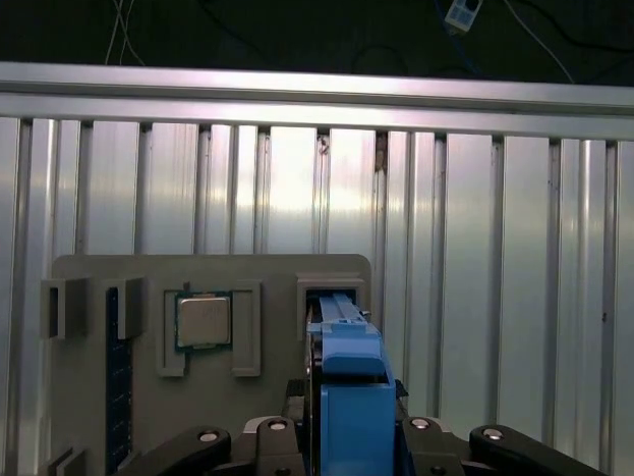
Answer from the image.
Is the camera more than 48 centimetres away from the spot at pixel <561, 208>? Yes or no? no
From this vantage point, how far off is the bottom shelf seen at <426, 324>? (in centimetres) no bottom shelf visible
Find a grey holder. Give the pixel, then the depth in centimetres. <207, 273>, 26.0 centimetres
